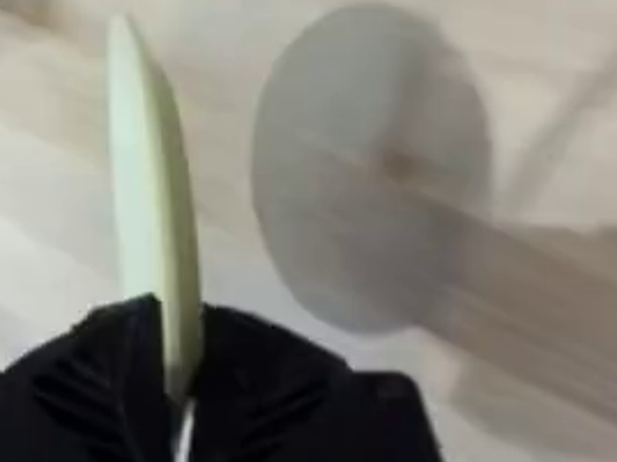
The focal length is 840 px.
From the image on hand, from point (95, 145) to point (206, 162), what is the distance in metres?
0.055

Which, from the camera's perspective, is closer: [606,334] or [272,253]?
[606,334]

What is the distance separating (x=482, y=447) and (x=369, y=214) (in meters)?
0.091

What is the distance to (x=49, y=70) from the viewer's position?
1.185 feet

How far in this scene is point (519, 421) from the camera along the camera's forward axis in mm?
302

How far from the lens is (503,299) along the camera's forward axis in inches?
11.69

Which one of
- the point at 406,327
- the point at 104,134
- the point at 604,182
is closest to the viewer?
the point at 604,182

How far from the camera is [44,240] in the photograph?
1.242ft

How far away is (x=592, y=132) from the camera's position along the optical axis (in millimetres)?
276

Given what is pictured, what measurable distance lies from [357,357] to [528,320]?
2.48 inches

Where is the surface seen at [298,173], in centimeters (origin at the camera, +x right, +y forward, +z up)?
(-0.5, 32.0, 2.1)

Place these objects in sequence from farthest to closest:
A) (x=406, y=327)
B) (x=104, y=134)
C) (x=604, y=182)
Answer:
(x=104, y=134) > (x=406, y=327) > (x=604, y=182)

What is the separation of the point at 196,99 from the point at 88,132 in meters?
0.057

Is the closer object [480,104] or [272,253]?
[480,104]

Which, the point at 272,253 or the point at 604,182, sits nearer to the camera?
the point at 604,182

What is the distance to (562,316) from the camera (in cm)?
29.0

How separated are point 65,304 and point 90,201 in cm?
5.3

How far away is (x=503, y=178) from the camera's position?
0.289 meters

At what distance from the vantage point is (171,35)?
0.332m

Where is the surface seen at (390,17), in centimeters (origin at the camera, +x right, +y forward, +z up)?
(2.6, 29.4, 7.2)

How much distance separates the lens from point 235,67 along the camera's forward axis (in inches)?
12.70

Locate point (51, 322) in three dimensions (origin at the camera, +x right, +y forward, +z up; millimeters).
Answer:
(-121, 384, -43)
